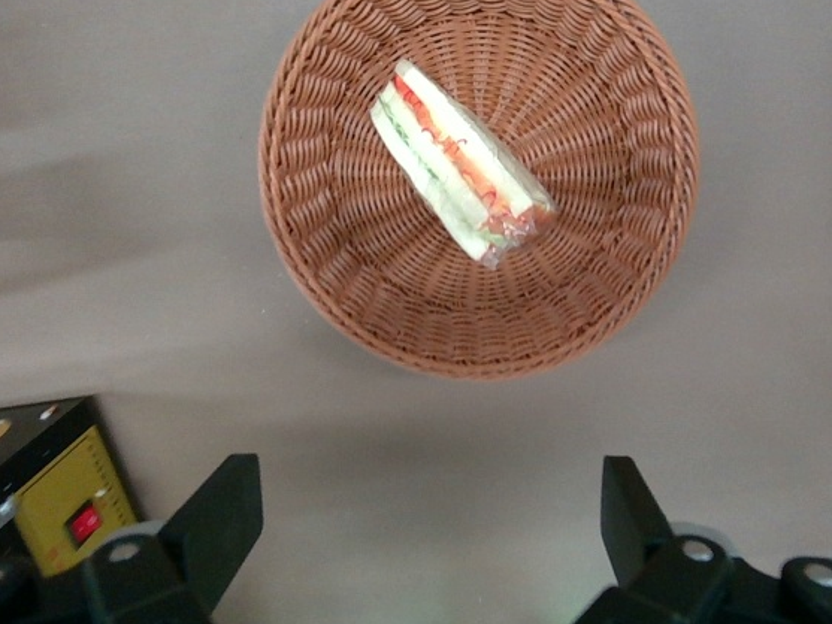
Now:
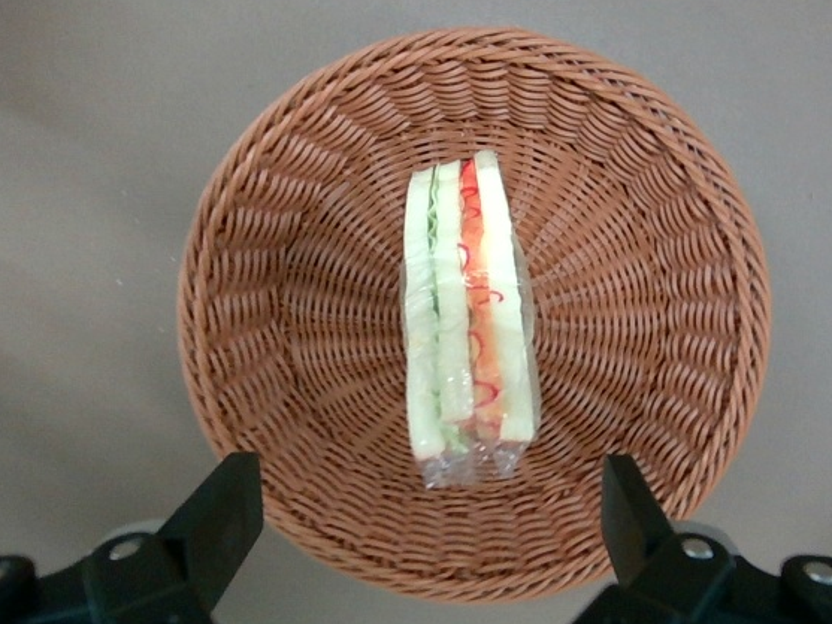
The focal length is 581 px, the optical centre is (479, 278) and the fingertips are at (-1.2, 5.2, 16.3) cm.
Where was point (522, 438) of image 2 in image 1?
[526, 206]
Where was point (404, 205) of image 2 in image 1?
[381, 135]
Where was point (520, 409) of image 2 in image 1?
[514, 192]
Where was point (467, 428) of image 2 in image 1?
[492, 224]
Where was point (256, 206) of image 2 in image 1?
[298, 203]
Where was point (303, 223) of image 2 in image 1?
[333, 193]
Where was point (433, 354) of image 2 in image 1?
[448, 200]
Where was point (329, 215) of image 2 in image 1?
[344, 177]
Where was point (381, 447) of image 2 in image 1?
[483, 293]
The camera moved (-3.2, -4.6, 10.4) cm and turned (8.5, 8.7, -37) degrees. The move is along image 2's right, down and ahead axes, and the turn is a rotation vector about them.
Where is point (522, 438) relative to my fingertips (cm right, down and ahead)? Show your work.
Same point in image 1: (526, 206)
Lens distortion: small
Without the rotation = (526, 206) rotated by (-8.5, -8.7, 37) degrees = (450, 302)
Shift in y = 302 - 438 = -136 px
Pixels from centre = 302 - 278 = 24 px
Depth = (focal length * move down - pixels from centre * move ahead) / shift = (581 * (-4.6) - 24 * 10.4) / (-136) = (-2672.6 - 249.6) / (-136) = -2922.2 / (-136) = 21.5 cm
Right of the camera = (x - centre x) * depth / focal length = (522 - 479) * 21.5 / 581 = 1.6 cm
Down from the camera = (y - centre y) * depth / focal length = (438 - 278) * 21.5 / 581 = 5.9 cm
From the fingertips = (right, down, depth) - fingertips = (1.6, 5.9, 21.5) - (-1.2, 5.2, 16.3) = (2.8, 0.7, 5.2) cm
Is that point where the fingertips would close? no
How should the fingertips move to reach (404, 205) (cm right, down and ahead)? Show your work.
Same point in image 1: (381, 135)
Lens distortion: small
Without the rotation = (381, 135) rotated by (-8.5, -8.7, 37) degrees = (378, 159)
Shift in y = 159 - 205 = -46 px
Pixels from centre = 159 - 278 = -119 px
Depth = (focal length * move down - pixels from centre * move ahead) / shift = (581 * (-4.6) - (-119) * 10.4) / (-46) = (-2672.6 - (-1237.6)) / (-46) = -1435 / (-46) = 31.2 cm
Right of the camera = (x - centre x) * depth / focal length = (404 - 479) * 31.2 / 581 = -4.0 cm
Down from the camera = (y - centre y) * depth / focal length = (205 - 278) * 31.2 / 581 = -3.9 cm
From the fingertips = (right, down, depth) - fingertips = (-4.0, -3.9, 31.2) - (-1.2, 5.2, 16.3) = (-2.8, -9.1, 14.9) cm
Is that point where the fingertips would close? no
